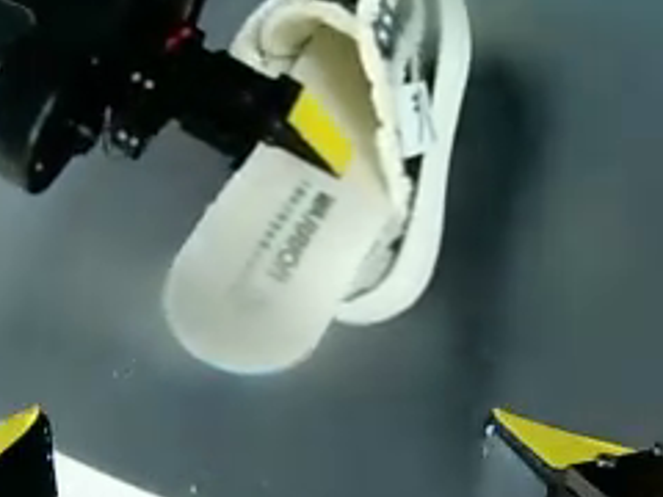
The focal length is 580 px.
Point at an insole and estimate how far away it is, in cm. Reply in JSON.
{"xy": [263, 269], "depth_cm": 23.6}
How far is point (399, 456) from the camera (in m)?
0.264
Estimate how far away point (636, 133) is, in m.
0.264
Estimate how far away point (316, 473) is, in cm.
28.1
